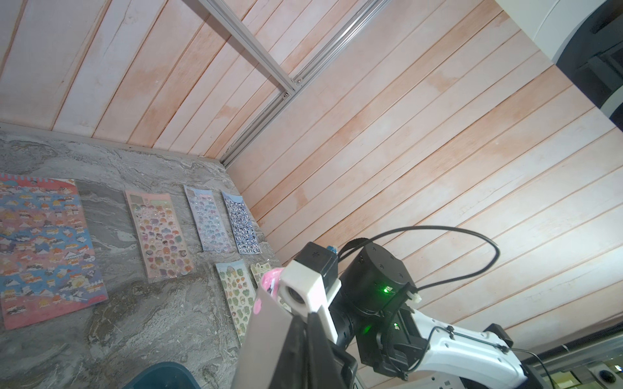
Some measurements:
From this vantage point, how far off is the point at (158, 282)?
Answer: About 16.1 inches.
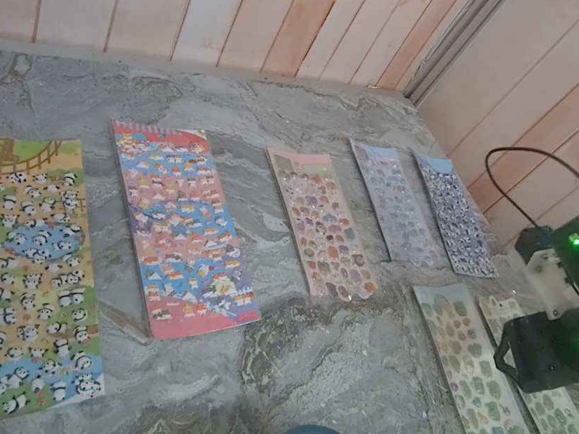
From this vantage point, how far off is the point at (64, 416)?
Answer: About 13.8 inches.
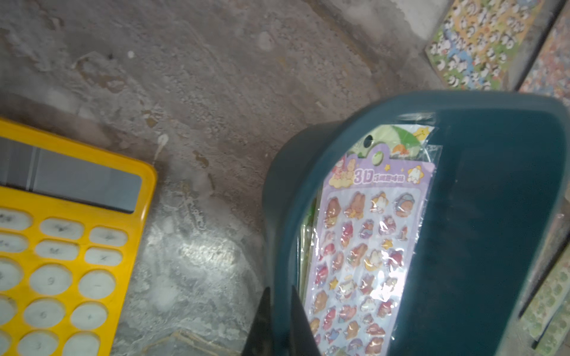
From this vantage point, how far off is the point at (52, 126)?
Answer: About 4.0 inches.
